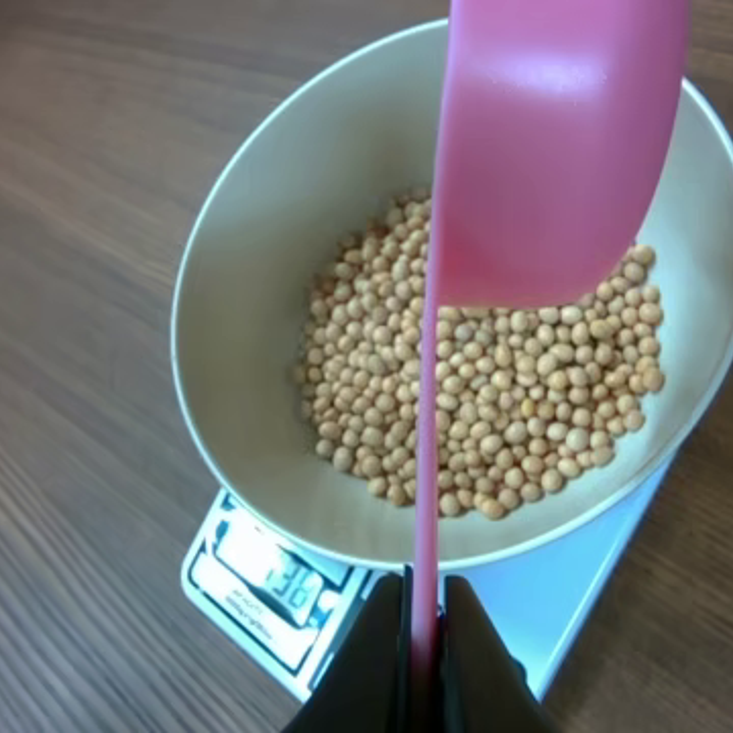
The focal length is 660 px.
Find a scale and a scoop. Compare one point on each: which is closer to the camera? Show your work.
Scale: pixel (275, 591), depth ≈ 26.0 cm
Scoop: pixel (565, 68), depth ≈ 9.9 cm
Depths: 9.9 < 26.0
Answer: scoop
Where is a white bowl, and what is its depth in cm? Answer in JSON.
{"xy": [339, 151], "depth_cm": 23.8}
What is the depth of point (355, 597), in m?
0.244
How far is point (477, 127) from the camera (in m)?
0.101
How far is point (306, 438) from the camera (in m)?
0.230
